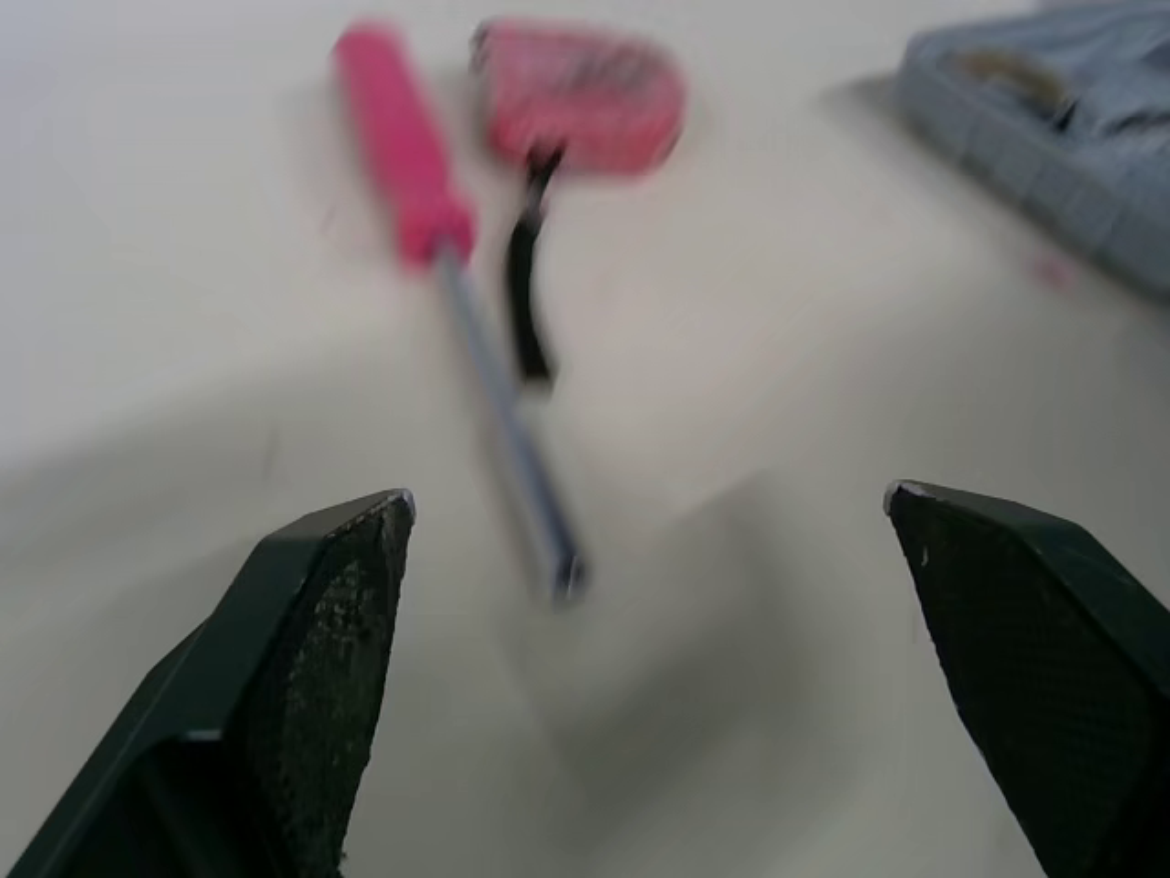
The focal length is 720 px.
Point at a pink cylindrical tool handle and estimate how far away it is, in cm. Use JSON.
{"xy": [399, 136], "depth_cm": 17.5}
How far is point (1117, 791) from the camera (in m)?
0.06
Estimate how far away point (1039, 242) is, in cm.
21.2
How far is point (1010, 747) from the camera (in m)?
0.07
